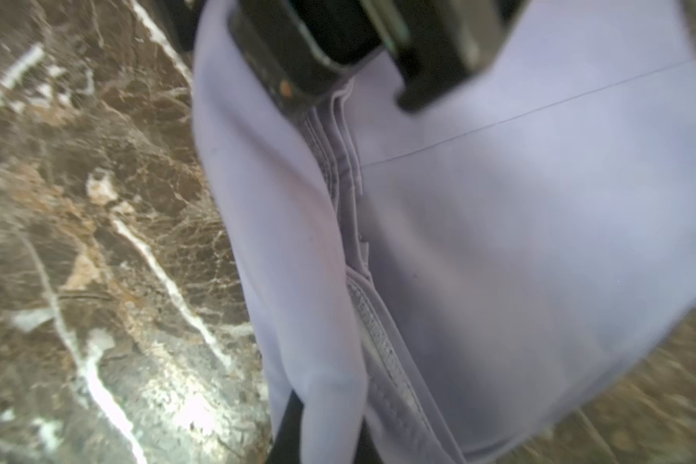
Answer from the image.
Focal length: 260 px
From the tips of the fingers, how far forward along the approach axis is the cloth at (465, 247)? Use a full sentence. Along the tool axis, the cloth sits beyond the tool tip by 4.0cm.
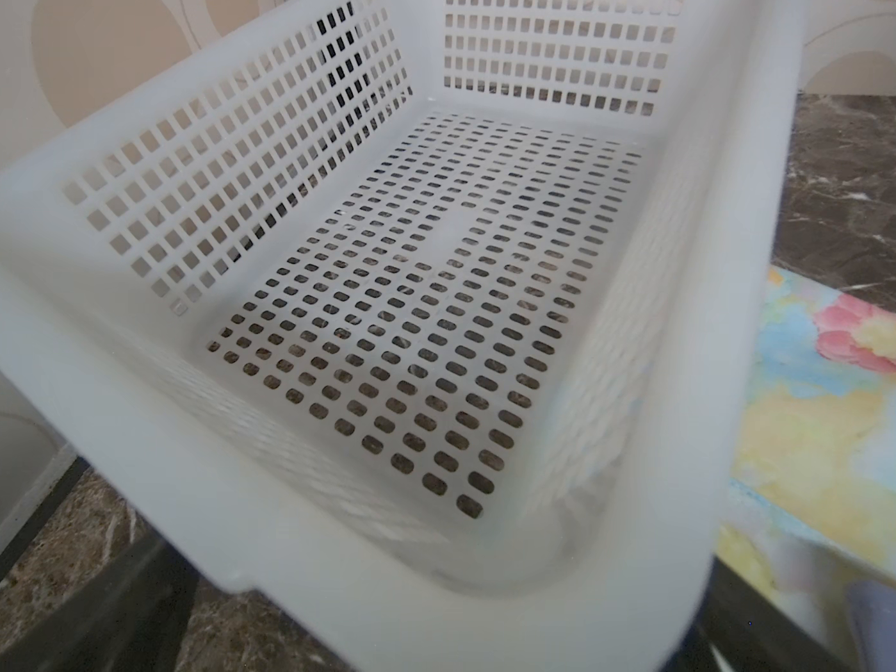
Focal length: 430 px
From the tips of the fingers, how far forward along the approach axis is the white perforated plastic basket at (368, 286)? Use a full sentence. Along the tool axis, the white perforated plastic basket sits beyond the tool tip by 15.8cm.
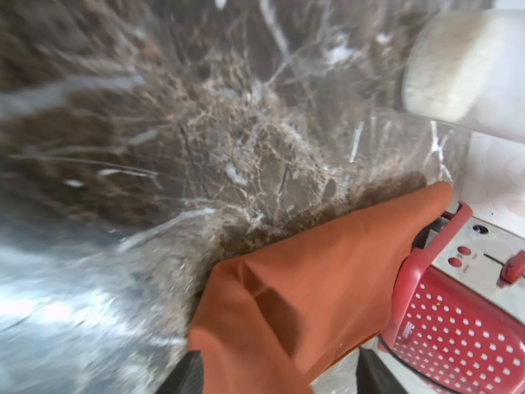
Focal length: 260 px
From the tips of the fingers, how far forward along the approach axis is the orange fabric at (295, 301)? Use a full sentence. Along the tool axis, the orange fabric sits beyond the tool tip by 6.2cm.
